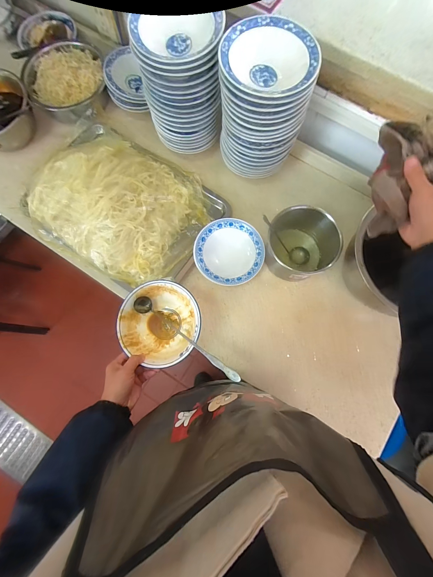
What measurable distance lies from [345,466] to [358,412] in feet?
1.273

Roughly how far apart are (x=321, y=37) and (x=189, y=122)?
0.288m

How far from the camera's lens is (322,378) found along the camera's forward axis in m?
0.563

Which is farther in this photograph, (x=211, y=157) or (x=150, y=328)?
(x=211, y=157)

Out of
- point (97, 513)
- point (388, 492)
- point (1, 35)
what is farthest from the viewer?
point (1, 35)

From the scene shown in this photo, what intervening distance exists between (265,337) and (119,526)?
1.432ft

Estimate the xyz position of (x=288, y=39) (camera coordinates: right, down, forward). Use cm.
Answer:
(13.0, -44.5, 43.6)

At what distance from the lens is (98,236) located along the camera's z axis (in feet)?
1.816

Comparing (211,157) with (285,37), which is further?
(211,157)

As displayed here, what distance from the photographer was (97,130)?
2.244 feet

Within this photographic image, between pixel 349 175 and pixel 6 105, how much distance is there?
37.48 inches

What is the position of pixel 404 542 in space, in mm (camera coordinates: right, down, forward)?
(122, 166, 159)

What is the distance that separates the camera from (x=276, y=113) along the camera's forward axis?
17.32 inches

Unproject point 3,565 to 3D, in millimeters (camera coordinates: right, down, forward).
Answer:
(-235, 305, 268)

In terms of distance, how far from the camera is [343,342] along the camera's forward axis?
0.581 m

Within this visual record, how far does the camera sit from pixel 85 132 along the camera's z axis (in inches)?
26.82

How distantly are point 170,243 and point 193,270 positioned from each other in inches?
3.53

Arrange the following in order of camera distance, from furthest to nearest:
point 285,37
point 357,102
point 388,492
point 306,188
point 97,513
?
point 306,188
point 357,102
point 285,37
point 97,513
point 388,492

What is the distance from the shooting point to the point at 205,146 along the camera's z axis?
0.638 m

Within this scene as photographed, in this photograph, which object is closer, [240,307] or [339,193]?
[240,307]

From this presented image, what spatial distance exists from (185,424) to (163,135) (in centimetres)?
63.4

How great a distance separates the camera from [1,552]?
0.275 m

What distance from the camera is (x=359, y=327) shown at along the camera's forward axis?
0.584 metres
